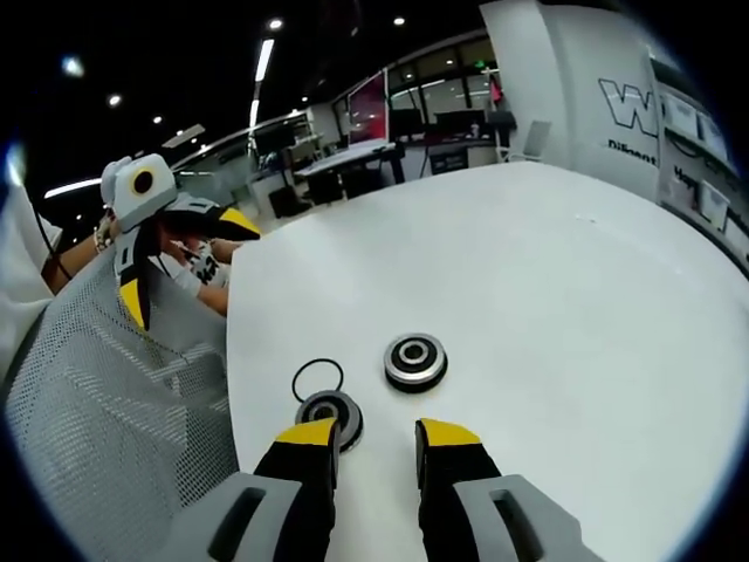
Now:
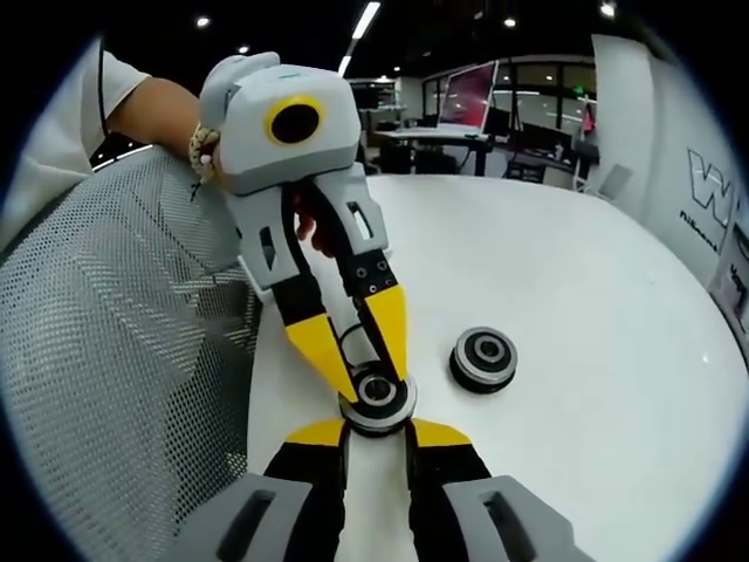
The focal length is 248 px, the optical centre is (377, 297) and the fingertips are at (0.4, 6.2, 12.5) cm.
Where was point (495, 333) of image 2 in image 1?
[417, 335]
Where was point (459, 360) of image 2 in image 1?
[389, 370]
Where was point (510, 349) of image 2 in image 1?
[435, 345]
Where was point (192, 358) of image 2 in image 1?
[182, 433]
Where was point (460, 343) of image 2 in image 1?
[387, 356]
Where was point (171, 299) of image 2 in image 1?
[152, 388]
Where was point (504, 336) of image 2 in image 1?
[427, 335]
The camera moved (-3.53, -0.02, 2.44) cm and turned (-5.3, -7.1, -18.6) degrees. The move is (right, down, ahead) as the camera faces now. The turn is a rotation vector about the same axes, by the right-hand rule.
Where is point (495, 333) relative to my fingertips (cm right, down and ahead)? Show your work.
Match in image 1: (417, 335)
Lens distortion: too large to triangulate
Depth ≈ 15.0 cm
Right of the camera ≈ 7.8 cm
Down from the camera ≈ 2.4 cm
Offset = (right, down, depth) − fingertips = (7.8, 2.4, 15.0) − (0.4, 6.2, 12.5) = (7.4, -3.8, 2.5) cm
Would closing now pinch that exact spot? no
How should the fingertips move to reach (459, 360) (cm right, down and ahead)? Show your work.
Match in image 1: (389, 370)
Lens distortion: too large to triangulate
Depth ≈ 13.9 cm
Right of the camera ≈ 4.9 cm
Down from the camera ≈ 3.8 cm
Offset = (right, down, depth) − fingertips = (4.9, 3.8, 13.9) − (0.4, 6.2, 12.5) = (4.5, -2.4, 1.4) cm
Would closing now pinch that exact spot? no
